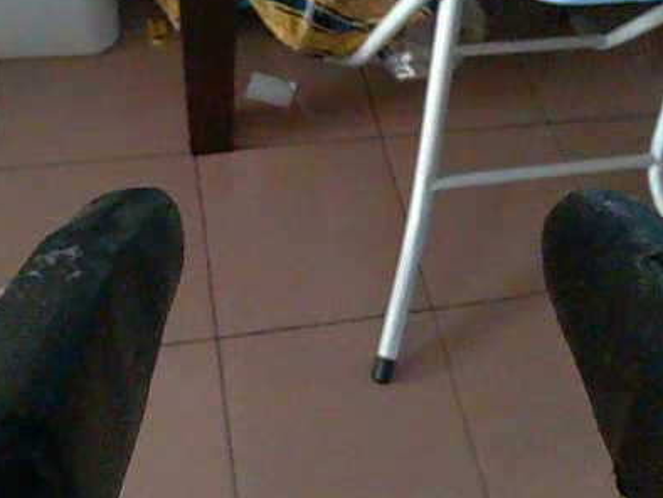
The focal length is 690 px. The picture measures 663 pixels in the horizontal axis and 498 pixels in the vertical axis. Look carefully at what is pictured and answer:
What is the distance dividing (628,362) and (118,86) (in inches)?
38.69

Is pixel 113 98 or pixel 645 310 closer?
pixel 645 310

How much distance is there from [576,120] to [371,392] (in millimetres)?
539

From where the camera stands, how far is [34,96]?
0.940 m

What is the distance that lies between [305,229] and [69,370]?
33.39 inches

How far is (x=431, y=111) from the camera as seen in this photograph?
0.742 metres

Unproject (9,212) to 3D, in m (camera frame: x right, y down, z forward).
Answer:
(-0.411, -0.046, 0.865)

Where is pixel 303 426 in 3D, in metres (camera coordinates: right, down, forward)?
(-0.033, 0.204, 0.813)

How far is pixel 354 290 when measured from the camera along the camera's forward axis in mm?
886

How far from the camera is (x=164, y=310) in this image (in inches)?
3.70

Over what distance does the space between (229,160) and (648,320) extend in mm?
892

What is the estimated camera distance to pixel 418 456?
32.05 inches

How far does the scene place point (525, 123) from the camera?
1.035 meters

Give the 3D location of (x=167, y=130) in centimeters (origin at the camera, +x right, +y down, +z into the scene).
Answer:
(-23.0, -16.5, 94.7)

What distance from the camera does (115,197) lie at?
0.090m

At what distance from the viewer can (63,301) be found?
67mm

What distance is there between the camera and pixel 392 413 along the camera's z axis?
0.831 m

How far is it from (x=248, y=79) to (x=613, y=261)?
0.963 meters

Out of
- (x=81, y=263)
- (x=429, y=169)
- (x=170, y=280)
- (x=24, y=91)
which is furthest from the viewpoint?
(x=24, y=91)

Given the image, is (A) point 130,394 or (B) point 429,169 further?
(B) point 429,169

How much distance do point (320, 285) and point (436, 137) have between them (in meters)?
0.248

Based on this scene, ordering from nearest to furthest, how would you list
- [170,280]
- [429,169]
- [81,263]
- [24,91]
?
1. [81,263]
2. [170,280]
3. [429,169]
4. [24,91]

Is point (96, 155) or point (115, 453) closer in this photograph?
point (115, 453)
